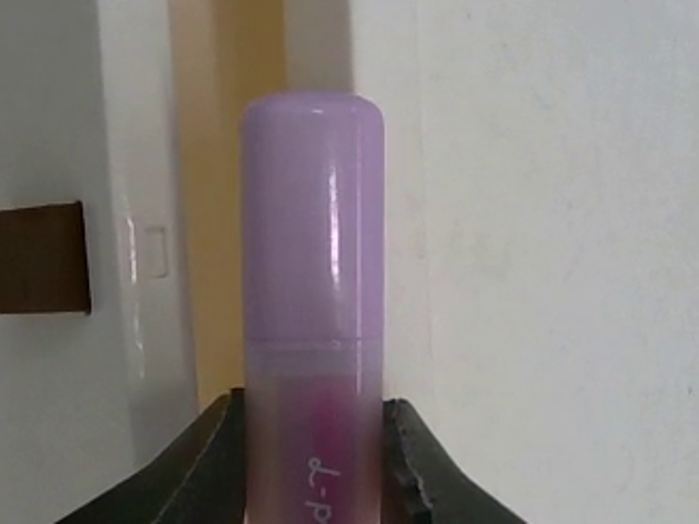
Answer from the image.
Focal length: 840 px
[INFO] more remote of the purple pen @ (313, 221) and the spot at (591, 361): The spot at (591, 361).
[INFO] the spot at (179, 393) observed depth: 15 cm.
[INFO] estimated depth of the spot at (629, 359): 23 cm.
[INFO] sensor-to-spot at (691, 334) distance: 25 cm.
